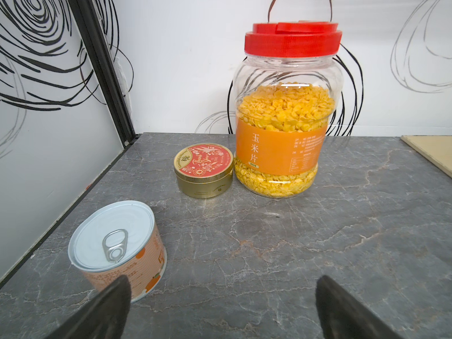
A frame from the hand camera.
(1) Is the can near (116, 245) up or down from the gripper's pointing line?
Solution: Down.
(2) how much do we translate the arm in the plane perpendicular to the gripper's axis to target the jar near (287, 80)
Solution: Right 2.8 inches, up 3.1 inches.
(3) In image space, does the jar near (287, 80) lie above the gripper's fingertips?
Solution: Yes.
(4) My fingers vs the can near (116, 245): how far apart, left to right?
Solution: Left 3.8 inches.
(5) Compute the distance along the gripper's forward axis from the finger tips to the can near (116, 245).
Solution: 2.6 inches.
